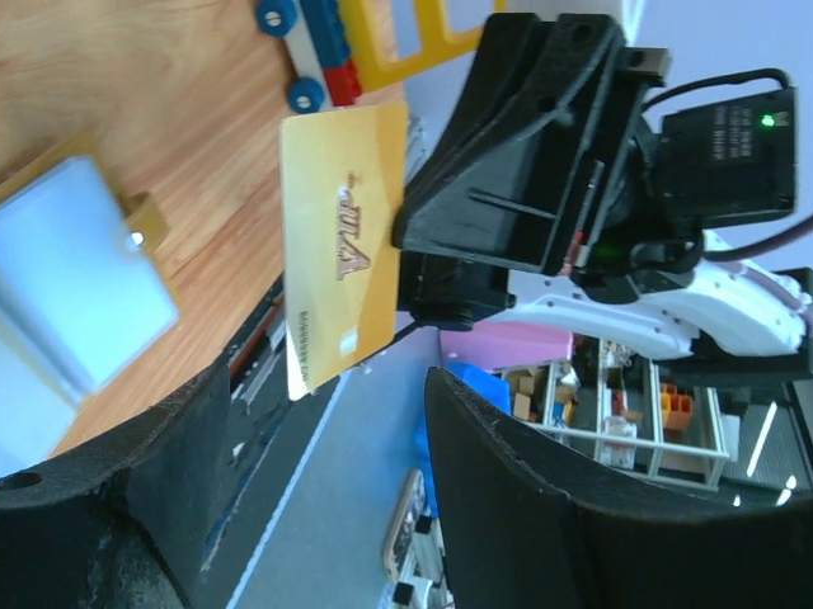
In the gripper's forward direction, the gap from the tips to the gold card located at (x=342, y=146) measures 0.048 m.
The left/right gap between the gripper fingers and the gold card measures 0.004 m right.
